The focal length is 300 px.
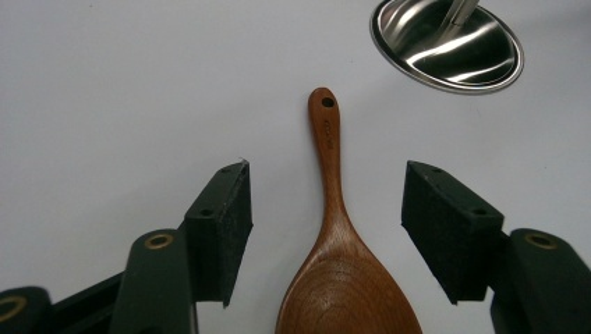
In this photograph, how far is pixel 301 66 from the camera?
0.26 meters

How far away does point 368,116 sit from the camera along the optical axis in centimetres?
23.8

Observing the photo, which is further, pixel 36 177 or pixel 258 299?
pixel 36 177

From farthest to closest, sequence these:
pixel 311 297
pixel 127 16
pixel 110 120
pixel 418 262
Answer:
pixel 127 16 > pixel 110 120 > pixel 418 262 > pixel 311 297

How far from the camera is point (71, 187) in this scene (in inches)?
7.46

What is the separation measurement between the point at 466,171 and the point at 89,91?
0.945 feet

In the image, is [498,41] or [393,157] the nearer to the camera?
[393,157]

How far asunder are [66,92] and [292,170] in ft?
0.60

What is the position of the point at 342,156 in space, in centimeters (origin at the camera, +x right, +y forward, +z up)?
(3.3, 21.7, 0.8)

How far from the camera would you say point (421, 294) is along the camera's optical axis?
0.17 metres

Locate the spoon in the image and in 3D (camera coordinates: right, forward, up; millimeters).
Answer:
(333,209), at (23, 187, -26)

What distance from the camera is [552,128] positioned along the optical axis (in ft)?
0.81

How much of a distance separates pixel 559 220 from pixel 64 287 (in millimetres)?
308

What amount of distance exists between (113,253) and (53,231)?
3.9 cm

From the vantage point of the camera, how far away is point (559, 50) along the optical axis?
30.4 centimetres

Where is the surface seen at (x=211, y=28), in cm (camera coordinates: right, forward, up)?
(-7.8, 27.8, 12.8)

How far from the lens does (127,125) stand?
0.709ft

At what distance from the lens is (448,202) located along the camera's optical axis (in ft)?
0.25
